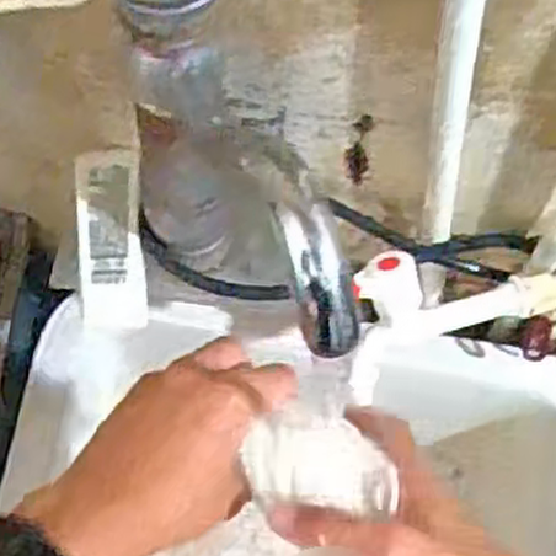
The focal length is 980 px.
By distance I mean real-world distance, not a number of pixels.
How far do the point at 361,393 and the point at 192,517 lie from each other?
0.253m

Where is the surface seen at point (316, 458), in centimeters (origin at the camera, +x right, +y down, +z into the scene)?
(1.9, 8.8, 47.6)

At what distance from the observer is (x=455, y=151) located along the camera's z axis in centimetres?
61.5

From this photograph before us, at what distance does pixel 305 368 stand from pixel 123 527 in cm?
27.3

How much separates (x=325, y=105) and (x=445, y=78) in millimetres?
96

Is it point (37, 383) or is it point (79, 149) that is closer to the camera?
point (79, 149)

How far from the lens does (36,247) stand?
0.786 m

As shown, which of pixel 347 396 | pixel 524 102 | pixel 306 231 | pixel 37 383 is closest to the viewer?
pixel 306 231

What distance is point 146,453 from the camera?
43.7cm

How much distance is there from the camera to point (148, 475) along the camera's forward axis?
1.412 ft

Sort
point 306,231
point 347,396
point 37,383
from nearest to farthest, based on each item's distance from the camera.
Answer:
point 306,231, point 347,396, point 37,383

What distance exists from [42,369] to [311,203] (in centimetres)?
43.8

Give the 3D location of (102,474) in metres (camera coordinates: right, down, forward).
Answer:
(-0.077, 0.086, 0.421)

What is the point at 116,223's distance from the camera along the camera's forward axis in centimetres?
65.6

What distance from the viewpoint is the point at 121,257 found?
0.643 m

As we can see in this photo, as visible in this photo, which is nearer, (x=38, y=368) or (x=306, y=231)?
(x=306, y=231)

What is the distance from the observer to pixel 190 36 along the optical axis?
18.88 inches

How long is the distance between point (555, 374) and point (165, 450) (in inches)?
17.07

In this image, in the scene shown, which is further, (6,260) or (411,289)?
(6,260)

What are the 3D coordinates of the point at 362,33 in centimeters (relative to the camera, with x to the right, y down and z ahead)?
(4.6, -13.5, 56.4)

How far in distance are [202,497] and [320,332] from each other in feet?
0.389

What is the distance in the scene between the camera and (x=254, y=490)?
473mm

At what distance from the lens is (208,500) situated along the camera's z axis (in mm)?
456
